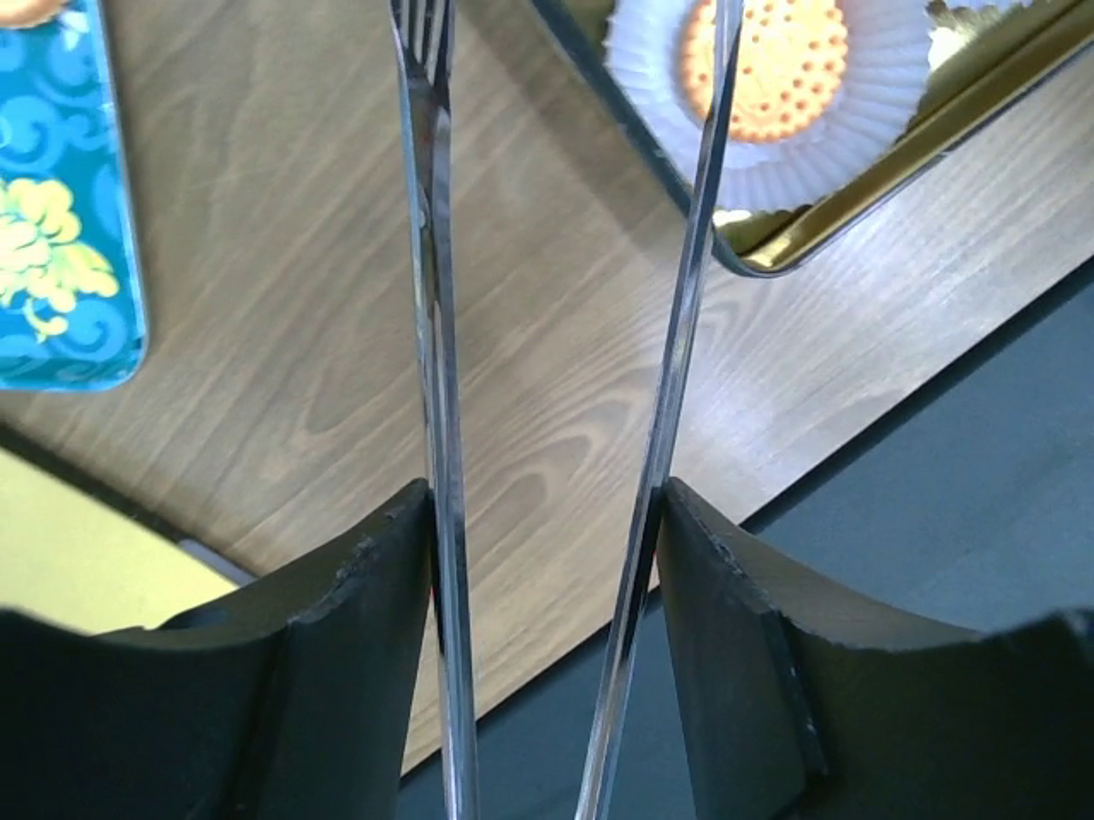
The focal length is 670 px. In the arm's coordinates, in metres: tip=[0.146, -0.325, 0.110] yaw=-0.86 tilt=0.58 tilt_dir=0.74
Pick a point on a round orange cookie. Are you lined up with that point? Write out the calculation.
Round orange cookie: pixel (792, 64)
Spot straight below the gripper: (552, 384)
Error right in the picture: about 0.071 m
Error up in the picture: about 0.100 m
Picture right, in the arm's axes = (cos(yaw), sin(yaw)) = (cos(-0.86), sin(-0.86)) = (0.652, -0.758)
Picture up, in the arm's axes = (-sin(yaw), cos(yaw)) = (0.758, 0.652)
Move = error right * picture right + error up * picture up = 0.071 * (0.652, -0.758) + 0.100 * (0.758, 0.652) = (0.122, 0.011) m
Goal = tip + move = (0.146, -0.325) + (0.122, 0.011) = (0.268, -0.314) m
Length of the move = sqrt(0.122^2 + 0.011^2) = 0.122 m
Lined up (within 0.02 m)? 0.122 >= 0.02, so no
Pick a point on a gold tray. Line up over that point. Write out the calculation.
Gold tray: pixel (988, 55)
Spot straight below the gripper: (552, 384)
Error right in the picture: about 0.128 m
Error up in the picture: about 0.103 m
Picture right, in the arm's axes = (cos(yaw), sin(yaw)) = (cos(-0.86), sin(-0.86)) = (0.652, -0.758)
Picture up, in the arm's axes = (-sin(yaw), cos(yaw)) = (0.758, 0.652)
Move = error right * picture right + error up * picture up = 0.128 * (0.652, -0.758) + 0.103 * (0.758, 0.652) = (0.162, -0.030) m
Goal = tip + move = (0.146, -0.325) + (0.162, -0.030) = (0.308, -0.355) m
Length of the move = sqrt(0.162^2 + (-0.030)^2) = 0.165 m
Lined up before moving (within 0.02 m)? 0.165 >= 0.02, so no
